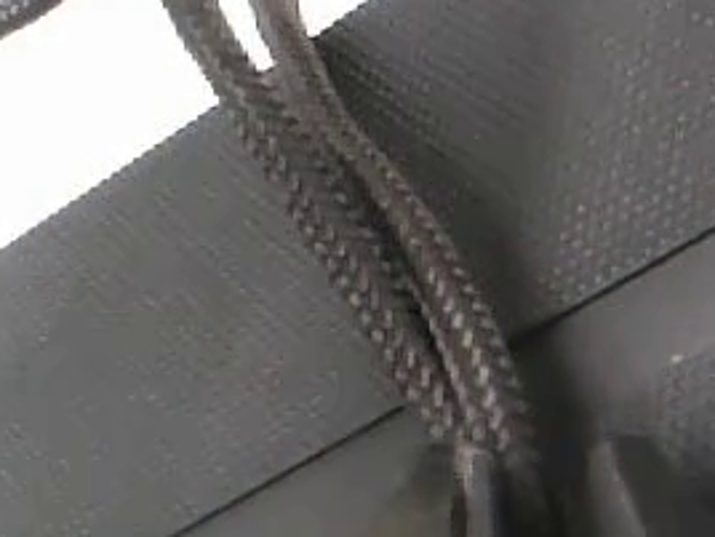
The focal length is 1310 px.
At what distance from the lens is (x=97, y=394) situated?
0.609ft

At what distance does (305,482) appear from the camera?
0.159 m

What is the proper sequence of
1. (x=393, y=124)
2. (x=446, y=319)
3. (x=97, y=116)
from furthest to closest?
(x=97, y=116), (x=393, y=124), (x=446, y=319)

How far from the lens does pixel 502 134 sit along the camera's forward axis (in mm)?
157

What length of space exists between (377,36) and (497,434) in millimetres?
68

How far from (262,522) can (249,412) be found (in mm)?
14

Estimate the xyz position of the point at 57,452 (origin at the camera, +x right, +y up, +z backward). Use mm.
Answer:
(-40, -25, -187)

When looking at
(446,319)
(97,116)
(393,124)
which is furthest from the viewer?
(97,116)

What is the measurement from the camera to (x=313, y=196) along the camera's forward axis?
14.7 centimetres

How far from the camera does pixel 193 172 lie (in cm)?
18.8

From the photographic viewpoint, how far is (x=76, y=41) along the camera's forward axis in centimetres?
29.5

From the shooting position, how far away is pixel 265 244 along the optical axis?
0.573 ft

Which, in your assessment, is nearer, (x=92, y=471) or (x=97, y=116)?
(x=92, y=471)

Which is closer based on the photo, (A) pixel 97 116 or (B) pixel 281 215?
(B) pixel 281 215

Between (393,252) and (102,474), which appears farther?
(102,474)

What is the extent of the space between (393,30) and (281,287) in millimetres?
36

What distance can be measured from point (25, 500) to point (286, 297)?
0.048 m

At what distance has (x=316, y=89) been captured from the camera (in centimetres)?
15.7

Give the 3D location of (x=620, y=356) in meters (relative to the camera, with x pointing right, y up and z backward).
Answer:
(0.028, -0.009, -0.138)

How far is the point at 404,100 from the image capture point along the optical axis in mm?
167

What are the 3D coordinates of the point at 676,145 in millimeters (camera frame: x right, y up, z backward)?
(35, 14, -141)

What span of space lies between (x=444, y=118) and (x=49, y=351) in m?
0.069
